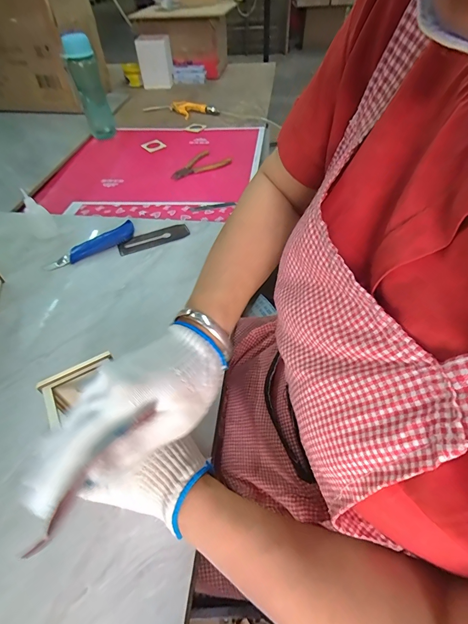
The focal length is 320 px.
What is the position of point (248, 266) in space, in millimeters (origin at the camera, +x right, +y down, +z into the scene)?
(14, -44, 309)

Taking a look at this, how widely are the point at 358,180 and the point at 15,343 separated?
1.592 ft

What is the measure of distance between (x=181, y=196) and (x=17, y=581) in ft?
2.49

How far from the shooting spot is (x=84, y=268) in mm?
561

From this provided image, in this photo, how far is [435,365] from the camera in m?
0.13

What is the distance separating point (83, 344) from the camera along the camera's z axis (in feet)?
1.50

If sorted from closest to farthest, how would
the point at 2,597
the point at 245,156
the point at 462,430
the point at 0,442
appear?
the point at 462,430, the point at 2,597, the point at 0,442, the point at 245,156

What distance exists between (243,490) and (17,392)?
307 mm

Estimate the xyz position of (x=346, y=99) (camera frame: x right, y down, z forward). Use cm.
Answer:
(7.8, -14.7, 22.1)

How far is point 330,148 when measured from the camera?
0.836 feet

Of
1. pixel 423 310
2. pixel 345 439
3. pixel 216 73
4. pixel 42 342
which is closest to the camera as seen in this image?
pixel 423 310

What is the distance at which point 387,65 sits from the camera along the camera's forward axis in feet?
0.62

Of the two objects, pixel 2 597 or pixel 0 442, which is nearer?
pixel 2 597

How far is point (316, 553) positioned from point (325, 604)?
2.8 cm

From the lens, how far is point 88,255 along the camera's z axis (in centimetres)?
57.5

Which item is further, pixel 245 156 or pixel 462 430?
pixel 245 156

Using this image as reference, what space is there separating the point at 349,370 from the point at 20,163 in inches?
38.64

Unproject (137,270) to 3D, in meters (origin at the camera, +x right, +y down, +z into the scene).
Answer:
(-0.165, -0.071, 0.551)

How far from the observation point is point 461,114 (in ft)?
0.45

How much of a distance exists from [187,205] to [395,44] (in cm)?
55.7

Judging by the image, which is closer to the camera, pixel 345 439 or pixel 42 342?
pixel 345 439

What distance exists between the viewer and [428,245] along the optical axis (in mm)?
147

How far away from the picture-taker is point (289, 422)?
370 mm
